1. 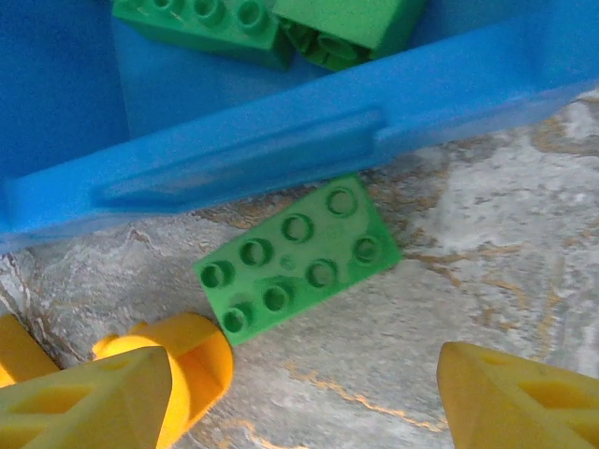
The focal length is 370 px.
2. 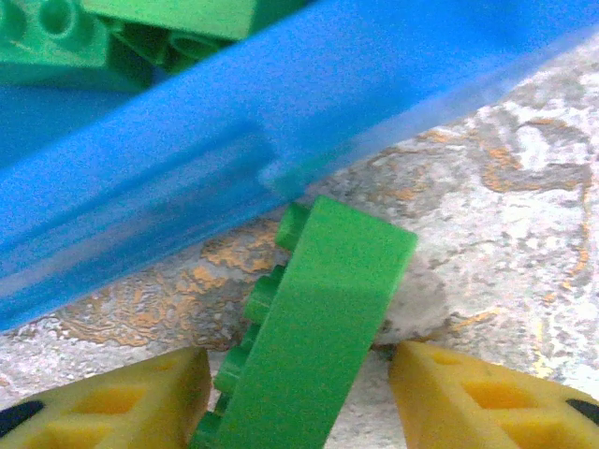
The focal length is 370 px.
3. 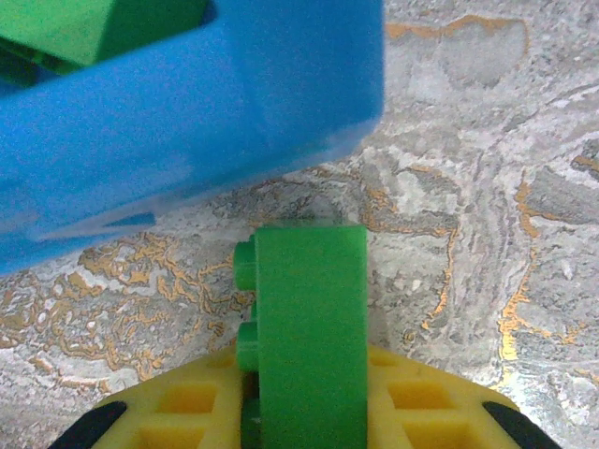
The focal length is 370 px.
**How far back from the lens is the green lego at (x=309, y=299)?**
Around 6.5 cm

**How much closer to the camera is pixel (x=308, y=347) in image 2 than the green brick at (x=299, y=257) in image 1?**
4.6 cm

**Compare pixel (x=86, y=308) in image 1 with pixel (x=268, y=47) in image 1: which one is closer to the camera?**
Pixel (x=268, y=47) in image 1

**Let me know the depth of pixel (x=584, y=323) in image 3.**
Around 9.3 cm

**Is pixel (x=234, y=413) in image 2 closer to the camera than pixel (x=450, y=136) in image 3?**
Yes

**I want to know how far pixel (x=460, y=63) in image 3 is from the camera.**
Around 9.0 cm

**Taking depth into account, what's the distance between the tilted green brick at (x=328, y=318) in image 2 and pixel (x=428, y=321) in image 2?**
Around 3.8 cm

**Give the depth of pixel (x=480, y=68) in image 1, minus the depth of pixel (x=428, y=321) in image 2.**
-2.7 cm

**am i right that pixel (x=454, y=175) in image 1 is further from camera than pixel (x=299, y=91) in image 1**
Yes

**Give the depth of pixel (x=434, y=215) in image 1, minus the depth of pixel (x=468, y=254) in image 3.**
2.9 cm

